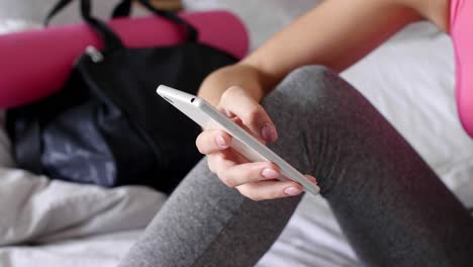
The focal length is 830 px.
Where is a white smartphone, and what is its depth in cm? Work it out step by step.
Pixel: (233, 129)
Endpoints: (161, 85), (318, 190)
Span in pixels = √((318 - 161)² + (190 - 85)²) = 189 px
True span ≈ 14.0 cm
Distance from the camera = focal length × true span / span in pixels = 830 × 14.0 / 189 = 61.5 cm
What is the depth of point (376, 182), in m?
0.782
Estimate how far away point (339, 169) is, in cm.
77.3
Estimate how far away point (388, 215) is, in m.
0.790
